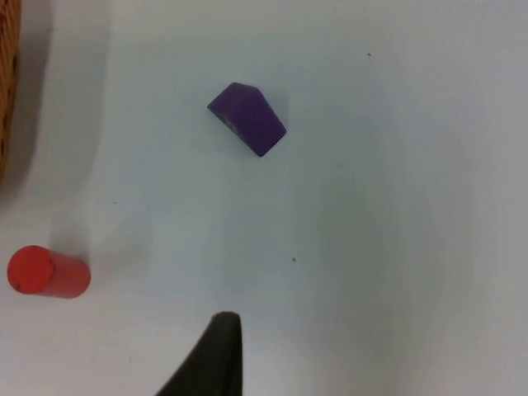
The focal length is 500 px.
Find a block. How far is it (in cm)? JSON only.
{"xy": [241, 106], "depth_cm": 34.7}
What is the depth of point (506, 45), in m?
0.39
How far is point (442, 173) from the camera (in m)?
0.37
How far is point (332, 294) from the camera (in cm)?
35.2
